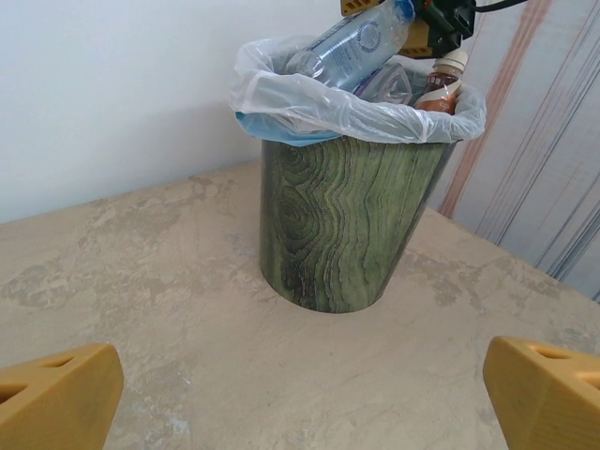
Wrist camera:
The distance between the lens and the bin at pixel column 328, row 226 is 38 centimetres.
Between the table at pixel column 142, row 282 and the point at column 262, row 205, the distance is 18 centimetres.
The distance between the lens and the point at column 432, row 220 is 68 centimetres.
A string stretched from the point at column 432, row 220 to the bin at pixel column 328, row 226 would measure 37 centimetres.
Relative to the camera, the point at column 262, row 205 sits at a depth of 43 centimetres.
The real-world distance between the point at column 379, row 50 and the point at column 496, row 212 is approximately 46 centimetres.
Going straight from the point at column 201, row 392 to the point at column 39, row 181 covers 41 centimetres.
